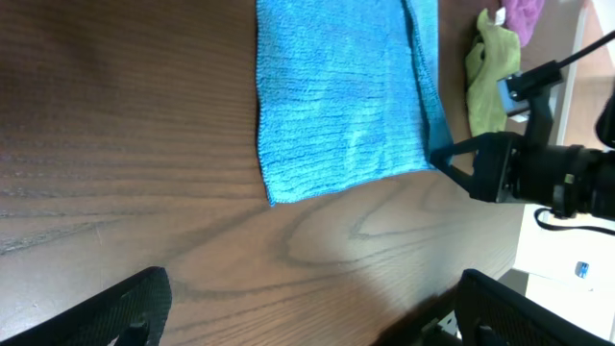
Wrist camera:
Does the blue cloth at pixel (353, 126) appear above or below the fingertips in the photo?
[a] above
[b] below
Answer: [a] above
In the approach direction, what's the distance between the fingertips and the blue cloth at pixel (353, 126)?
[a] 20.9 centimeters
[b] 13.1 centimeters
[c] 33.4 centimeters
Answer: [a] 20.9 centimeters
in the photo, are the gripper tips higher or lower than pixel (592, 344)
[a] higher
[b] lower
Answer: [a] higher
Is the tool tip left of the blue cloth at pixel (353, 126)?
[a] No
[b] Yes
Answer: [b] Yes
